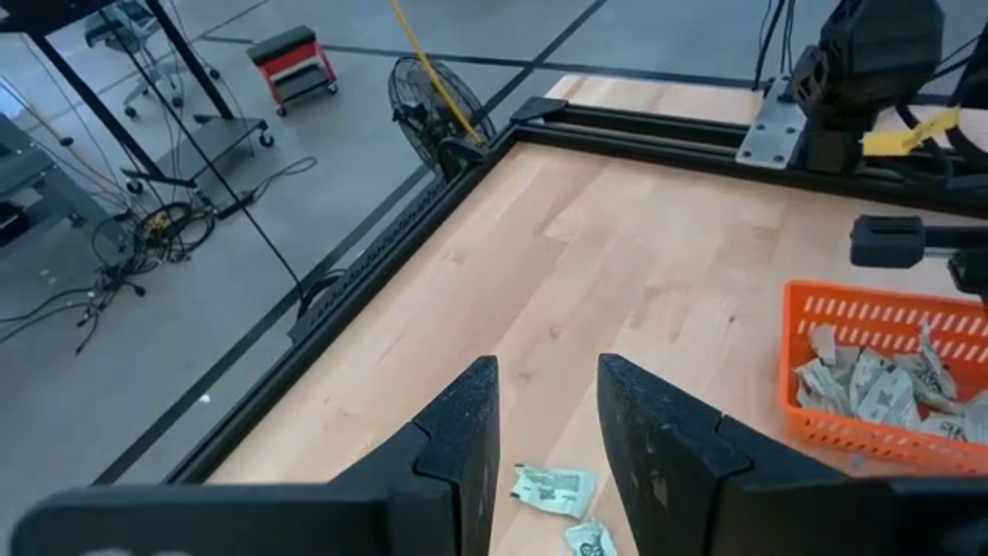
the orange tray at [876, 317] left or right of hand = right
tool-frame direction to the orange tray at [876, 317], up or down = down
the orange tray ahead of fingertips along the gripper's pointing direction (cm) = 23.3
